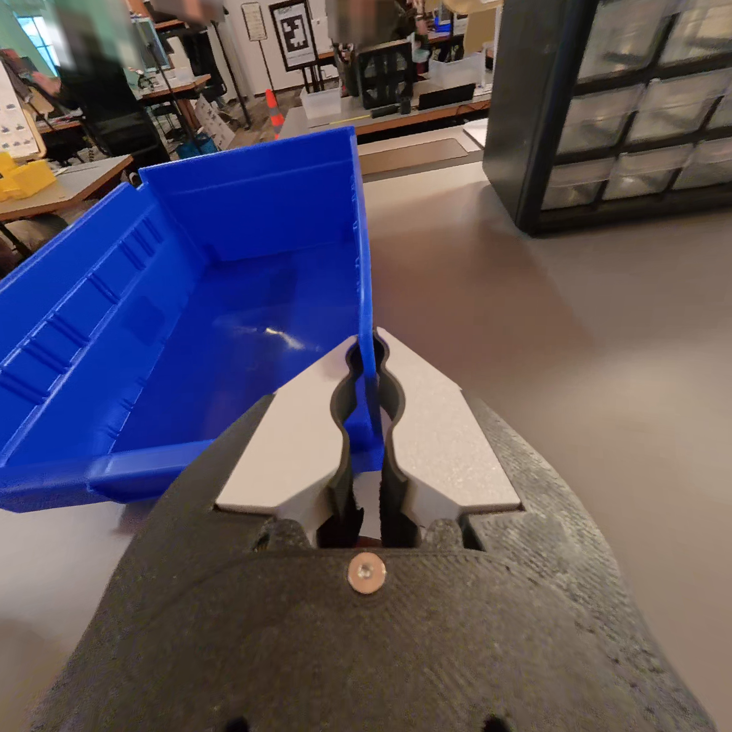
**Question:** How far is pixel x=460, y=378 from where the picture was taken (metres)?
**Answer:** Its depth is about 0.213 metres.

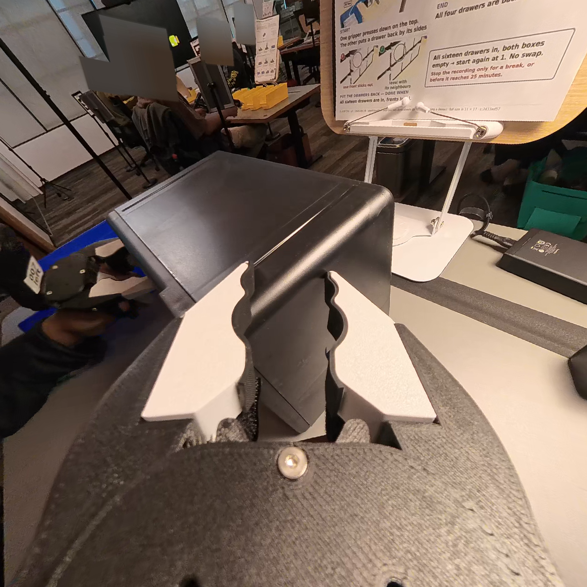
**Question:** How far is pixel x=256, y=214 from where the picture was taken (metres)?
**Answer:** Its depth is about 0.191 metres.

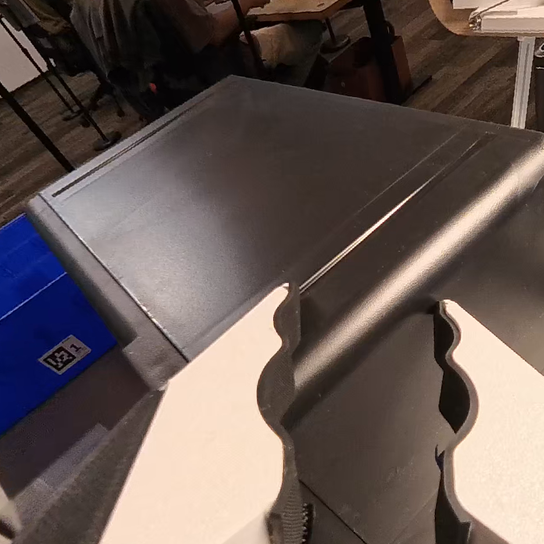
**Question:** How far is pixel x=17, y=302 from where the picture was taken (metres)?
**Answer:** Its depth is about 0.697 metres.

